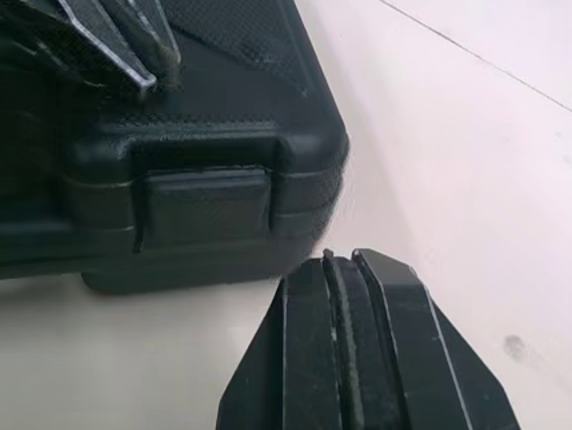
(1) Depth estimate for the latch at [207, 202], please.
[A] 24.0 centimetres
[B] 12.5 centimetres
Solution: B
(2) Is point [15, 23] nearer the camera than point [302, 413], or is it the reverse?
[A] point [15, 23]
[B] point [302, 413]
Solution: B
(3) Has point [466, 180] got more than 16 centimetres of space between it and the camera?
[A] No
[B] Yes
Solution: B
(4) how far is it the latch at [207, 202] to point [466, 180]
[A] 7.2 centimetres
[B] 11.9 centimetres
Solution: B
